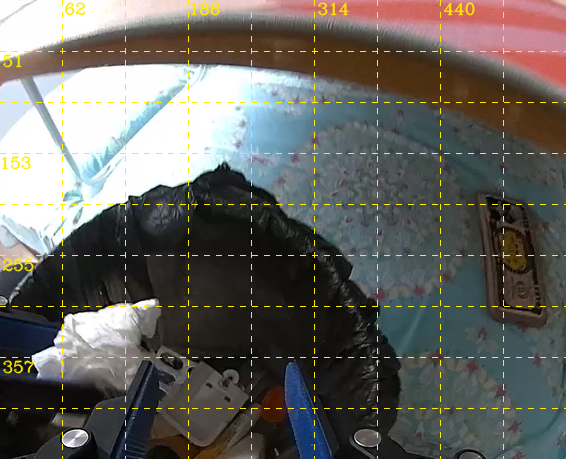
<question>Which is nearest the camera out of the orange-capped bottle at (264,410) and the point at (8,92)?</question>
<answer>the orange-capped bottle at (264,410)</answer>
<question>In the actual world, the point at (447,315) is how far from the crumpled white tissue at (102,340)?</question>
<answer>about 0.29 metres</answer>
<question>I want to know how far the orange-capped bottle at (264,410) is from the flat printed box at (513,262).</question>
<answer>about 0.30 metres</answer>
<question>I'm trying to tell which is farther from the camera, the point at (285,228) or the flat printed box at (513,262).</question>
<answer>the flat printed box at (513,262)</answer>
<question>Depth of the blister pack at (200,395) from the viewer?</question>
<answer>about 0.26 metres</answer>
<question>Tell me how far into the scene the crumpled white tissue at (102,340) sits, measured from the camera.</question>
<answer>about 0.12 metres</answer>
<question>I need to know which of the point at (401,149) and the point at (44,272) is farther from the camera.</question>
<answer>the point at (401,149)</answer>
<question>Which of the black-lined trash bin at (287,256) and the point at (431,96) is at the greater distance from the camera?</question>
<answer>the black-lined trash bin at (287,256)</answer>
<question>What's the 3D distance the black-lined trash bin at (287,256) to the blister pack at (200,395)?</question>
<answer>about 0.16 metres</answer>
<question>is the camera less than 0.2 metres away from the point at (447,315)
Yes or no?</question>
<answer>no</answer>
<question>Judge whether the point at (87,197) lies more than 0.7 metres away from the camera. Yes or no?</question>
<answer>no</answer>
